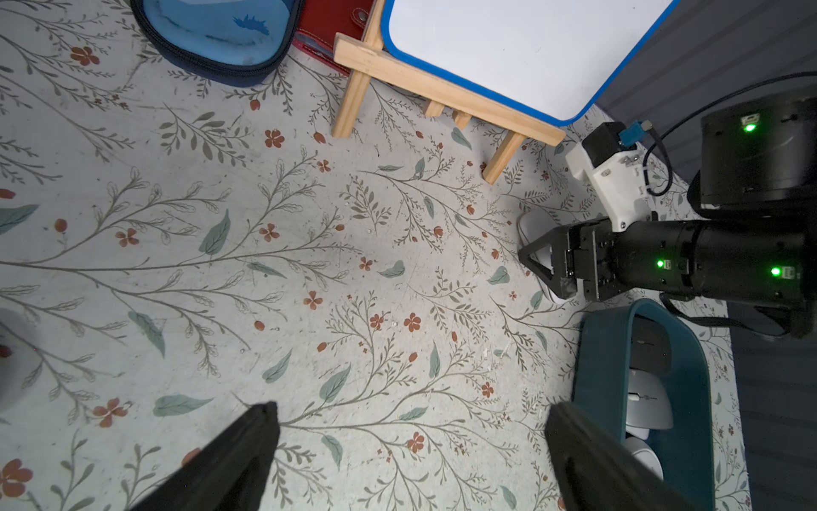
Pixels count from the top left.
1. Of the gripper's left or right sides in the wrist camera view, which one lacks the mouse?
left
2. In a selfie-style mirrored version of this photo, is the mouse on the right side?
no
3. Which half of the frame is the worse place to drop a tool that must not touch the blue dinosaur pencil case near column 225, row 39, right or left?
left
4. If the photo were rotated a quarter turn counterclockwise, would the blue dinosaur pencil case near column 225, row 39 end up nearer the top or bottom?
bottom
